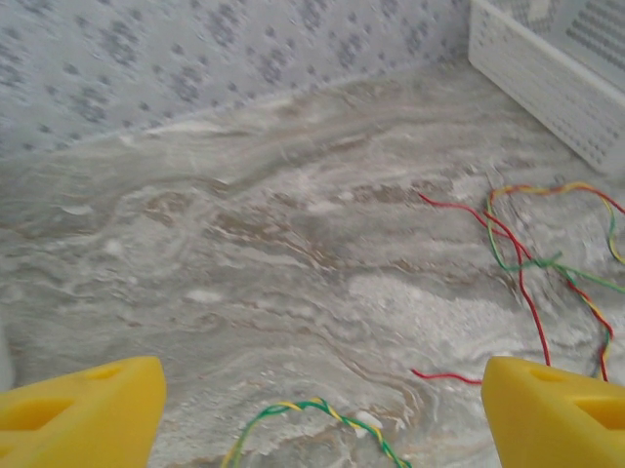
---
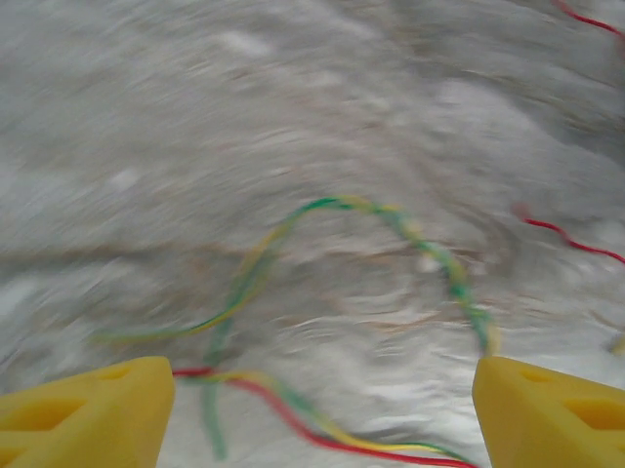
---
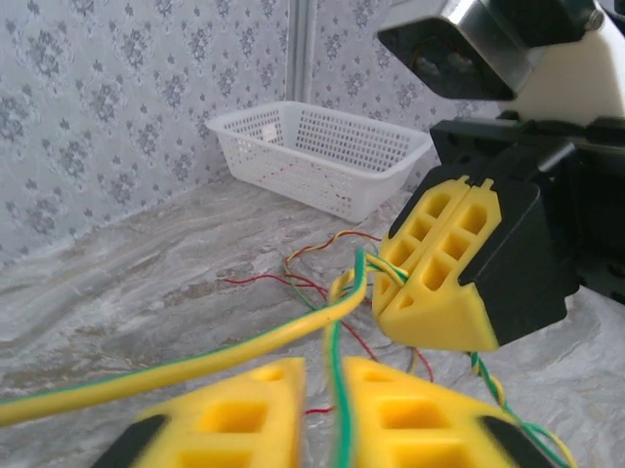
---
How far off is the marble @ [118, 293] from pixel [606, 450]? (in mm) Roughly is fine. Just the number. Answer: 506
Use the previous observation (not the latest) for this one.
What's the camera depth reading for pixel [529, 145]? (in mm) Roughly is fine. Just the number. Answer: 263
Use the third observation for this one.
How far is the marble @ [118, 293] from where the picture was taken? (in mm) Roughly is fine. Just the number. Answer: 439
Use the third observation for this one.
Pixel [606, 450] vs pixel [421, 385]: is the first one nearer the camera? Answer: No
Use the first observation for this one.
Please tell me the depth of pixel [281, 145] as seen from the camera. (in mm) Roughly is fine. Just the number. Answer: 476
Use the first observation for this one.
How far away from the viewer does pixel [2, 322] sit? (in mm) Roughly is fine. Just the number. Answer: 333
